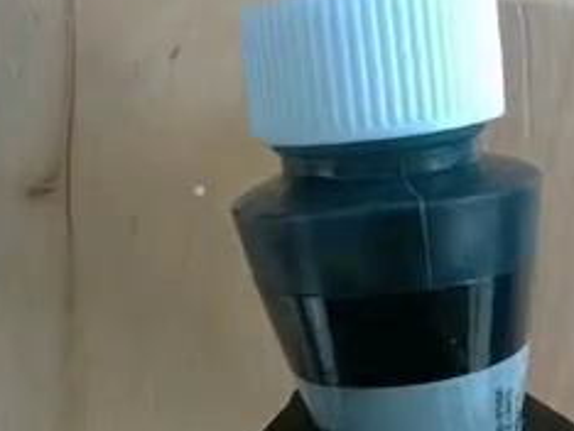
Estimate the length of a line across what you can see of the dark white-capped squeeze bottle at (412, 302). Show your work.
Actual size ≈ 2.8 cm
Edge pixels: (266, 299), (528, 306)
Apparent size = √((528 − 266)² + (306 − 299)²) = 262 px
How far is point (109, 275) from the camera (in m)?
0.13
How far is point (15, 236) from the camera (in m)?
0.13
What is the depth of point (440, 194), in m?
0.08
